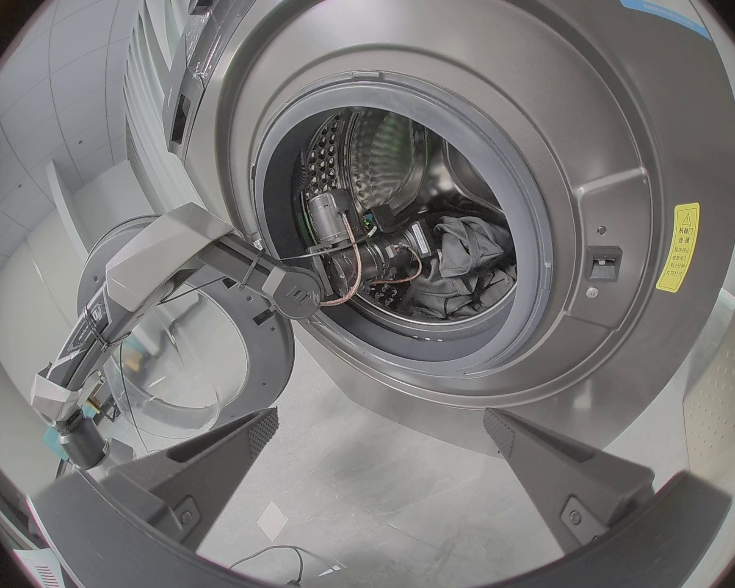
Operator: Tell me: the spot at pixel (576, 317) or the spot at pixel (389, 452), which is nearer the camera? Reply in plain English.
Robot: Out of the spot at pixel (576, 317) and the spot at pixel (389, 452), closest to the camera is the spot at pixel (576, 317).
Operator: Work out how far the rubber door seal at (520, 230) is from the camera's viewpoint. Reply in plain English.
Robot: From the viewpoint of this photo, the rubber door seal at (520, 230) is 11.2 centimetres away.
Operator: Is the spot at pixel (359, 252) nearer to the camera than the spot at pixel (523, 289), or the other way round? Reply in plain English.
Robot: Between the spot at pixel (523, 289) and the spot at pixel (359, 252), the one closer to the camera is the spot at pixel (523, 289).
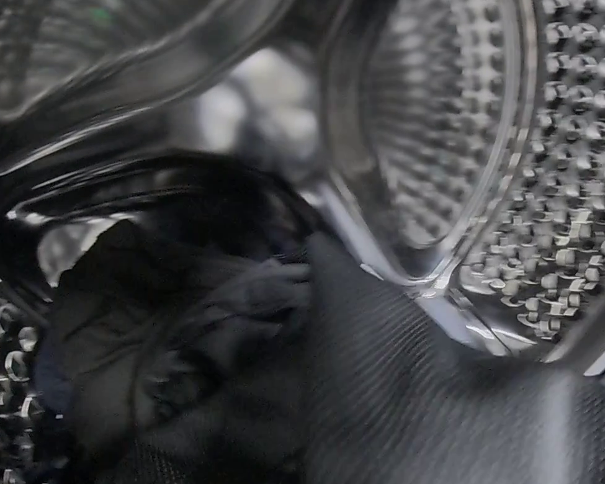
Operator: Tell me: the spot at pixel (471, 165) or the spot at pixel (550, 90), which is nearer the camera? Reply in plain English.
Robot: Out of the spot at pixel (471, 165) and the spot at pixel (550, 90), closest to the camera is the spot at pixel (550, 90).
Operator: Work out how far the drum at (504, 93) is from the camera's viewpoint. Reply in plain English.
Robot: From the viewpoint of this photo, the drum at (504, 93) is 27.5 centimetres away.
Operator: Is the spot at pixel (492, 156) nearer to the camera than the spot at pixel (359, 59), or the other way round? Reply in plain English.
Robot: Between the spot at pixel (359, 59) and the spot at pixel (492, 156), the one closer to the camera is the spot at pixel (359, 59).
